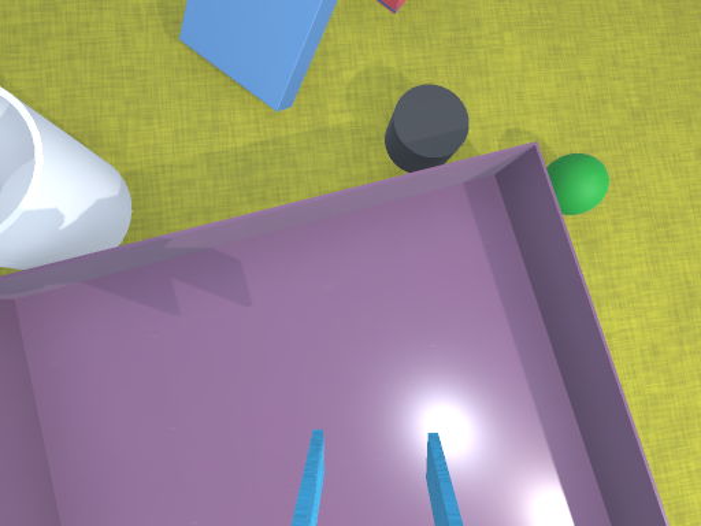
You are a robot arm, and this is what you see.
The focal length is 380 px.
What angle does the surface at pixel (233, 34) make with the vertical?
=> 44°
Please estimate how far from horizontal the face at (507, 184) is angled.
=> 90°
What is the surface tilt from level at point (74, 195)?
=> 90°
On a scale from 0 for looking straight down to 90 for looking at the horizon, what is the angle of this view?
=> 9°
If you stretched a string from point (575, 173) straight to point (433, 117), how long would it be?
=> 9.3 centimetres
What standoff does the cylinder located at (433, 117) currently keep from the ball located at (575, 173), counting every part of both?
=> 5.9 centimetres
